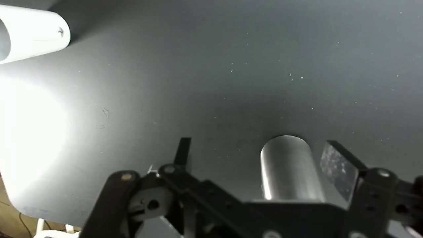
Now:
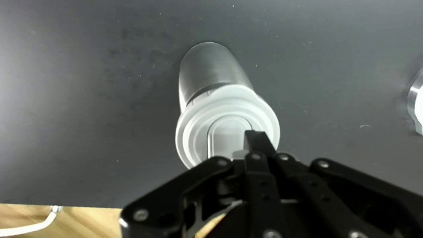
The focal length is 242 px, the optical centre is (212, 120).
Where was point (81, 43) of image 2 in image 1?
[186, 131]
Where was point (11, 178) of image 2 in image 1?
hidden
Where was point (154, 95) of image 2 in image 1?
[237, 171]
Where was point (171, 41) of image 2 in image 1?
[256, 132]
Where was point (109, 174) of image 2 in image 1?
hidden
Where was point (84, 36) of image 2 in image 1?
[189, 127]
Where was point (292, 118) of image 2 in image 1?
hidden
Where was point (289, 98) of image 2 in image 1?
hidden
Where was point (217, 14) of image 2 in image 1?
[297, 114]
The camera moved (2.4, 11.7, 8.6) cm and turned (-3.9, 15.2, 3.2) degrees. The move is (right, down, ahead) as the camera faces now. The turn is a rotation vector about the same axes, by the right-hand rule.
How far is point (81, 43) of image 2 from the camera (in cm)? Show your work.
Match in image 1: (186, 131)
Lens distortion: small
Corrected for the turn = (186, 131) rotated by (3.9, -15.2, -3.2) degrees = (118, 118)
Disparity in y = 118 − 43 = 75 px
Pixels from centre = 118 − 120 = -2 px
Depth = (focal length × move down − pixels from centre × move ahead) ÷ disparity = (242 × 11.7 − (-2) × 8.6) ÷ 75 = (2831.4 − (-17.2)) ÷ 75 = 2848.6 ÷ 75 = 38.0 cm
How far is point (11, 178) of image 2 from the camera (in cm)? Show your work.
Match in image 1: hidden, so can't triangulate
Depth ≈ 47.3 cm
